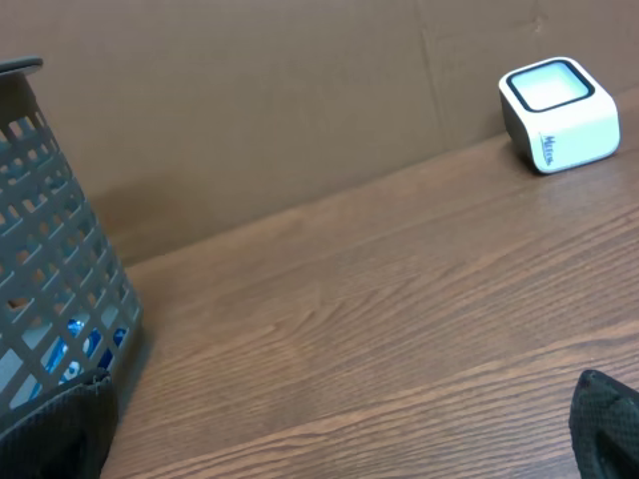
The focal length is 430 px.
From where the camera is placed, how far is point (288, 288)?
0.464 m

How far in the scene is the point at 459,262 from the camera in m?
0.393

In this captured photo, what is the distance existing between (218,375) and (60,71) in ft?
1.499

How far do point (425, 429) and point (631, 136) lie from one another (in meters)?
0.422

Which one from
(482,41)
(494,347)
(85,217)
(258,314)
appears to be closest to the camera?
(494,347)

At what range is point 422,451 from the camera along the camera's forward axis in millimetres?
257

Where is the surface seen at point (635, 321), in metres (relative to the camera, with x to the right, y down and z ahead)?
(0.210, 0.054, 0.276)

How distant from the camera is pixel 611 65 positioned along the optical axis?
56.9cm

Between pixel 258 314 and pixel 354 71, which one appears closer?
pixel 258 314

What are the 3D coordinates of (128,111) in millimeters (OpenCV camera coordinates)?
(-258, -174, 593)

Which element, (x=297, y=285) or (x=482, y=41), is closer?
(x=297, y=285)

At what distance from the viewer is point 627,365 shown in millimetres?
253

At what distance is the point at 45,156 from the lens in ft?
1.168

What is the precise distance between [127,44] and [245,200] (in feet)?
0.822

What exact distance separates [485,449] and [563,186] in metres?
0.304

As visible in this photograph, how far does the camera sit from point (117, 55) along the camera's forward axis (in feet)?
1.838

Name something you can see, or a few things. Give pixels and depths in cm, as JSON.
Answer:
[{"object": "scanner", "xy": [561, 115], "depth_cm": 44.0}, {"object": "basket", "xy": [3, 268], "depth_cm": 28.5}]

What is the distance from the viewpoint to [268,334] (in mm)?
409
